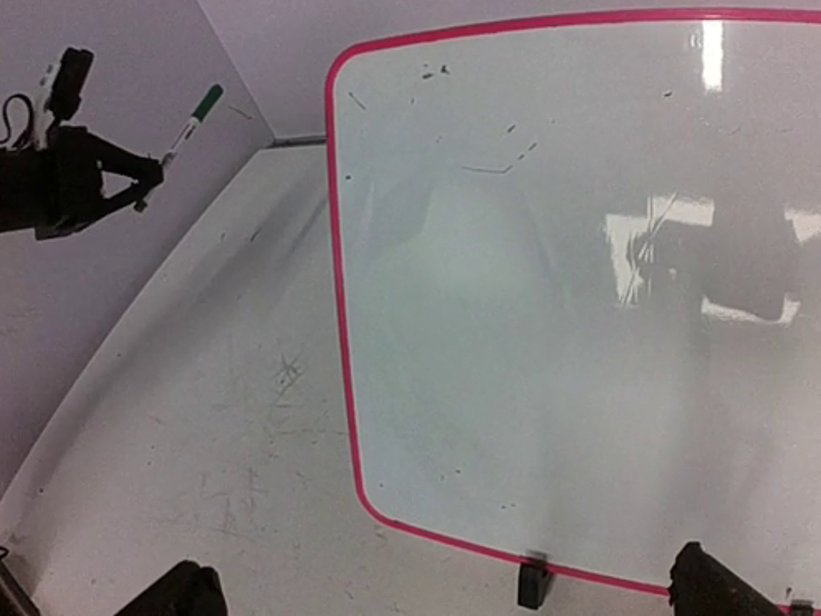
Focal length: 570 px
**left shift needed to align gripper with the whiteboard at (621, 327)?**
No.

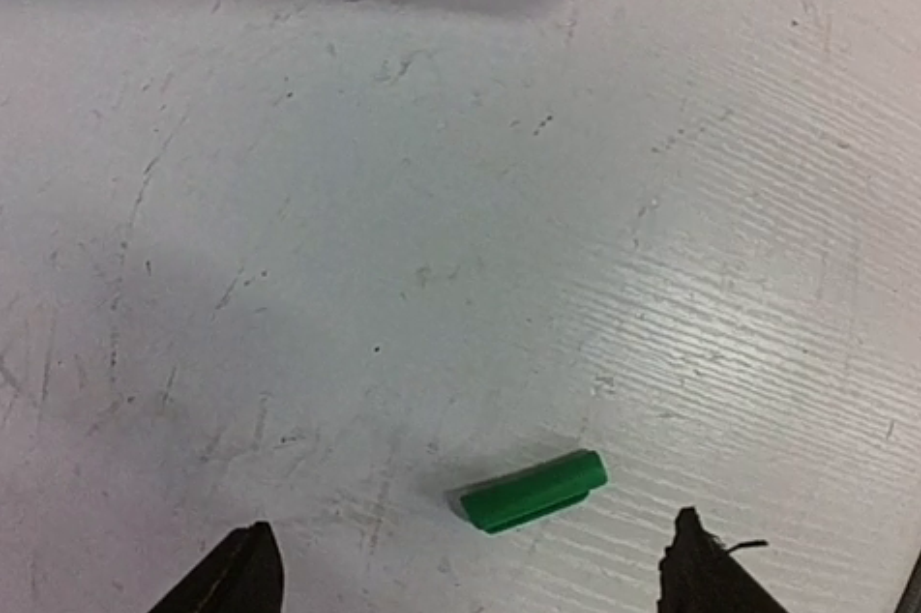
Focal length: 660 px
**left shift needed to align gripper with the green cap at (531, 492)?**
No.

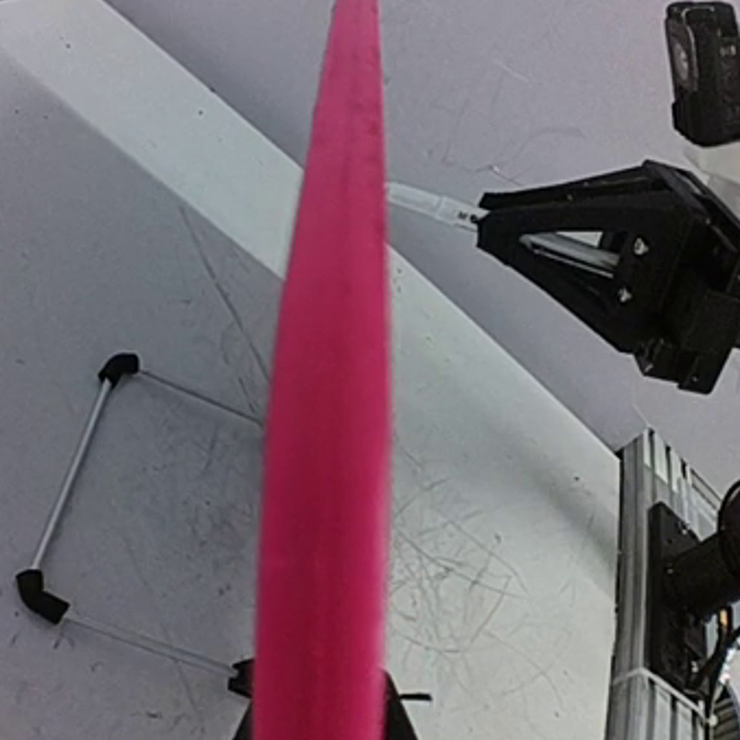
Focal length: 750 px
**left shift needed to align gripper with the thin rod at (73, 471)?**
Yes.

